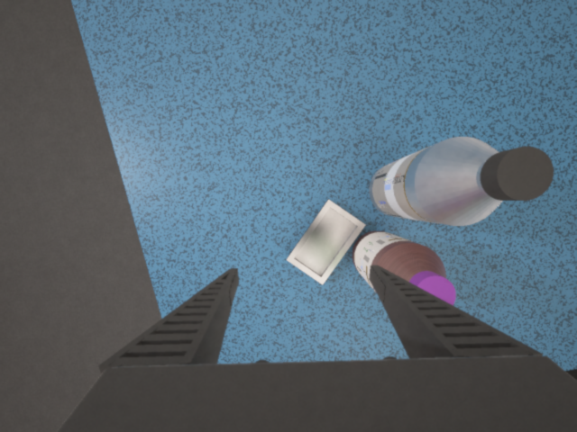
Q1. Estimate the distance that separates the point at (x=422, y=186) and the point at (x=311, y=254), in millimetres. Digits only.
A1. 168

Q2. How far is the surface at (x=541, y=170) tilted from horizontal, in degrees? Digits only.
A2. 0

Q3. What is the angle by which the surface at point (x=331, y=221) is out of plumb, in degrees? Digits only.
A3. 90

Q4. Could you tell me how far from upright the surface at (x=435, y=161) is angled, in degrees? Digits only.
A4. 31

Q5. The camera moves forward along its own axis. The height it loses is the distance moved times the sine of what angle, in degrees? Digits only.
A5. 86

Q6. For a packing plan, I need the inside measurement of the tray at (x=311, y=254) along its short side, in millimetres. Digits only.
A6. 42

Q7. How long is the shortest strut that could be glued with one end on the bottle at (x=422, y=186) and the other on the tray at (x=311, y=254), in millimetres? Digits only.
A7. 26

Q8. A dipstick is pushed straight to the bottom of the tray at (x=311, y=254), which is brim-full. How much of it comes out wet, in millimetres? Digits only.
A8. 8

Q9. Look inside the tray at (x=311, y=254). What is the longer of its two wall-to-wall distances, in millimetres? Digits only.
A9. 80

